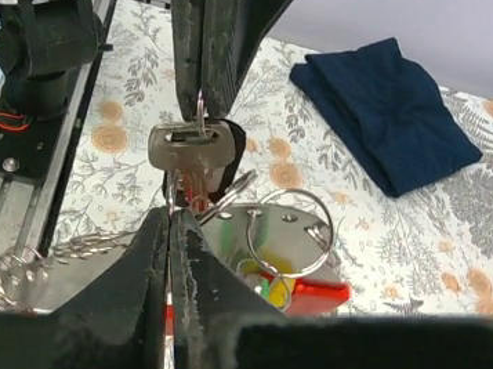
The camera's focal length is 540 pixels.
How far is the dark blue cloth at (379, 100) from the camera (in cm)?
69.4
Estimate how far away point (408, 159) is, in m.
0.642
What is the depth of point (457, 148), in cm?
67.1
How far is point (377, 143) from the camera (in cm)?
65.1
